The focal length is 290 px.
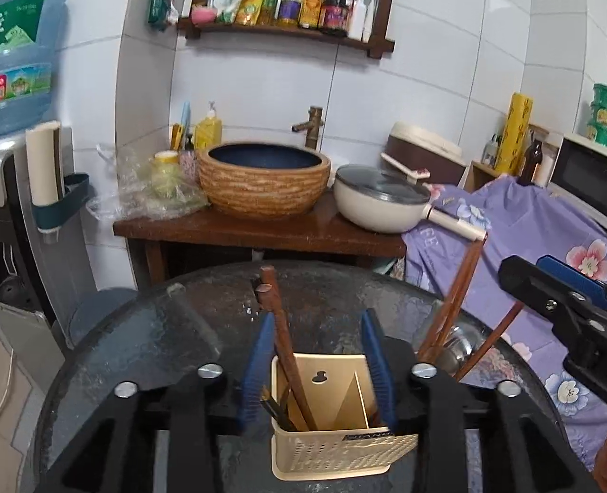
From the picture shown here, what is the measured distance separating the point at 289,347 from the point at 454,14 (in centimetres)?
130.9

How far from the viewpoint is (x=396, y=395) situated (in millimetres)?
68

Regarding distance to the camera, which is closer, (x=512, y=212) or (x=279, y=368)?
(x=279, y=368)

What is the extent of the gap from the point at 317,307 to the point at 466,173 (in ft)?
3.465

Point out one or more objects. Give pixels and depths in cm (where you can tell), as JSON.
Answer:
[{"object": "wooden stand", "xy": [263, 230], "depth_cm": 71.4}, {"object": "white lidded pan", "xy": [381, 199], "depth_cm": 69.8}, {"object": "purple floral cloth", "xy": [533, 254], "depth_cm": 68.7}, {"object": "round dark glass table", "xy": [130, 349]}, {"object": "water dispenser", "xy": [11, 159]}, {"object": "microwave", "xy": [604, 183]}]

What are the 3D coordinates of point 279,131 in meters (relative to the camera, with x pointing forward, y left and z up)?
(1.013, 0.092, 0.423)

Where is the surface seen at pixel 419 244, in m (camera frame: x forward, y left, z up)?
(0.766, -0.321, 0.006)

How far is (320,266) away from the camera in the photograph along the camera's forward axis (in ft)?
2.034

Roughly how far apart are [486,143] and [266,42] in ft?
3.370

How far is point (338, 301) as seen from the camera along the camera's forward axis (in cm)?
52.6

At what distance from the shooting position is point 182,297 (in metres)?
0.473

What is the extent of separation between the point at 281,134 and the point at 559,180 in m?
1.051

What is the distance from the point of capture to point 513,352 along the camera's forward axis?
42.4cm

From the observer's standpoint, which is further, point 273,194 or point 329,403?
point 273,194

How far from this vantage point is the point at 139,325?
0.399 m

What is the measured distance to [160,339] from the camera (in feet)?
1.264

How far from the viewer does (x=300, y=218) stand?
0.801 m

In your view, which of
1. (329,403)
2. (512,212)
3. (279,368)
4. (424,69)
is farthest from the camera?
(424,69)
